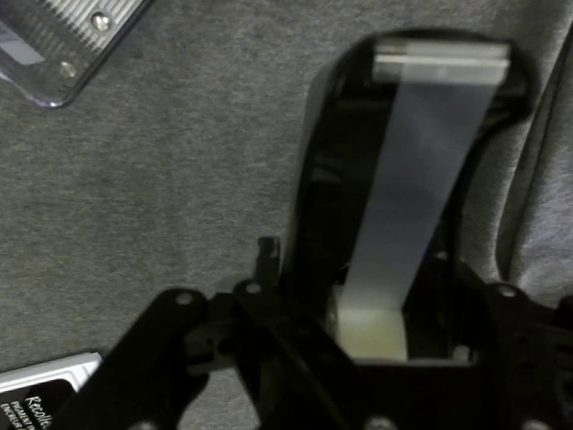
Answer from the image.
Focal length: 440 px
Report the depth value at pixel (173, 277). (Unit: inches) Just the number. 10.6
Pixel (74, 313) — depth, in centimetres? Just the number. 27.4
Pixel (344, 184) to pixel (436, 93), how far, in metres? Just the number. 0.029
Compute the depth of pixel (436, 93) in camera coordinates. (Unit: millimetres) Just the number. 87
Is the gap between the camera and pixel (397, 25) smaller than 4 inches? no
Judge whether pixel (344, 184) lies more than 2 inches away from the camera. yes
